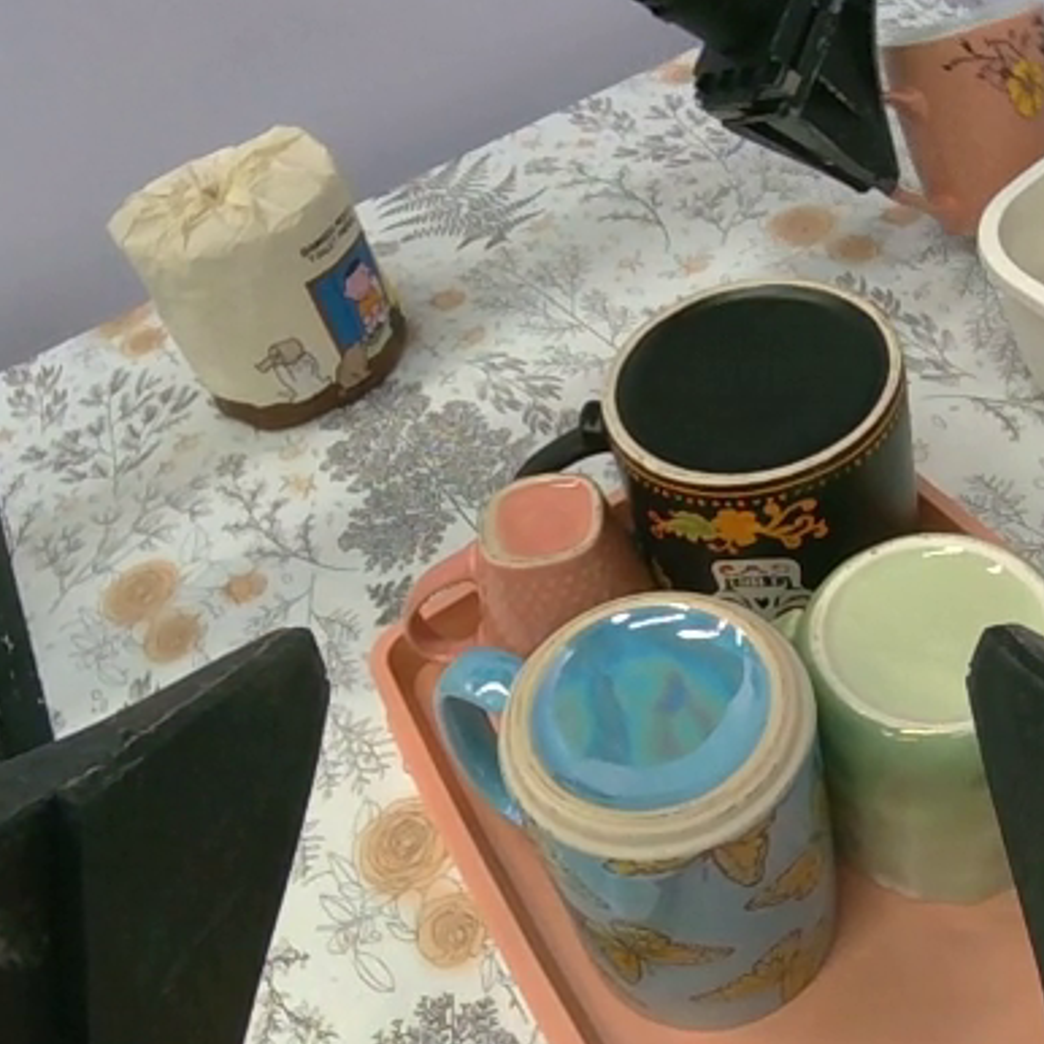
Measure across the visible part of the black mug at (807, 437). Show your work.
True span ≈ 9.3 cm
Edges: (631, 496), (908, 404)
Span in the image = √((908 − 631)² + (496 − 404)²) = 292 px
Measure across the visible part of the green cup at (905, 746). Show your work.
True span ≈ 11.0 cm
Edges: (867, 872), (970, 538)
Span in the image = √((970 − 867)² + (872 − 538)²) = 350 px
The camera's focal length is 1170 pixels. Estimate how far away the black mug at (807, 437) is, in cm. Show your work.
Depth = focal length × true span / span in the image = 1170 × 9.3 / 292 = 37.3 cm
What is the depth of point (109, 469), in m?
0.636
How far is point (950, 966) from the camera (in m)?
0.359
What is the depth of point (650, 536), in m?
0.398
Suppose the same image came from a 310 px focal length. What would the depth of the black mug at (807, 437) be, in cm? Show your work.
Depth = focal length × true span / span in the image = 310 × 9.3 / 292 = 9.9 cm
